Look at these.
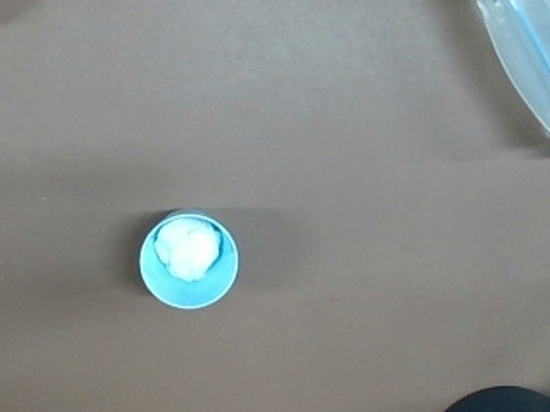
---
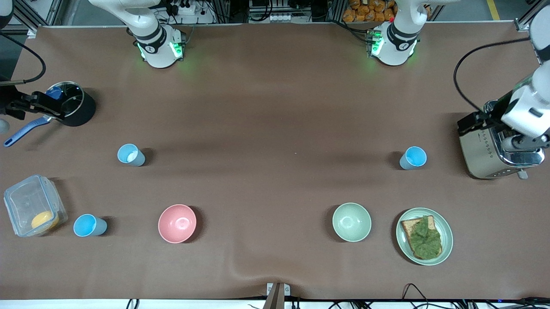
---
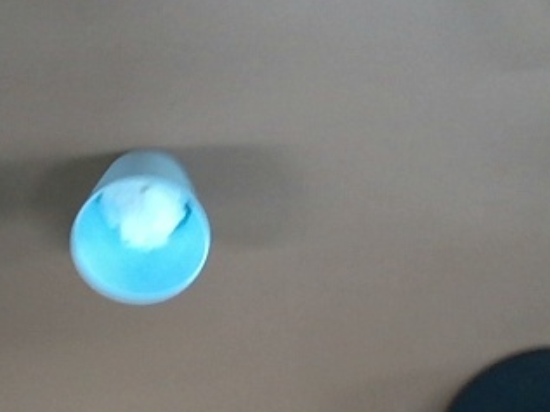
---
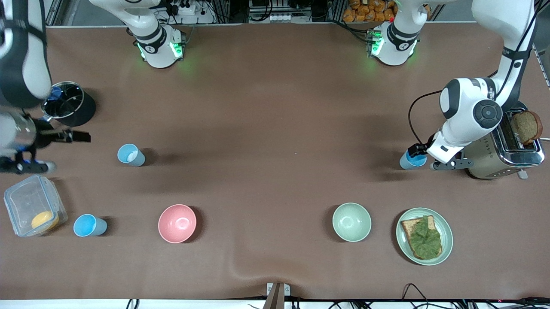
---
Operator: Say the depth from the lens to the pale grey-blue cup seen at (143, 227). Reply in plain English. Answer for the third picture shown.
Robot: The pale grey-blue cup seen at (143, 227) sits about 433 mm away.
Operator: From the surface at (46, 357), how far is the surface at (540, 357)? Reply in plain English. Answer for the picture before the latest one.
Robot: I'd say 381 mm.
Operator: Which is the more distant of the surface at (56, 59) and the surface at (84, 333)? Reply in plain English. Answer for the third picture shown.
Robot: The surface at (84, 333) is further away.
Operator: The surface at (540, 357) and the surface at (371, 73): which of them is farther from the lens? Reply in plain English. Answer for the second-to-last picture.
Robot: That's the surface at (540, 357).
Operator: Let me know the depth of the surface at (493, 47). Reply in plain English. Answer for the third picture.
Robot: Roughly 443 mm.
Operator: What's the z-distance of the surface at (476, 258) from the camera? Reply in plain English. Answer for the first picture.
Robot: 642 mm, roughly.
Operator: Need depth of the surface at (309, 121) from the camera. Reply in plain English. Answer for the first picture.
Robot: Roughly 599 mm from the viewpoint.
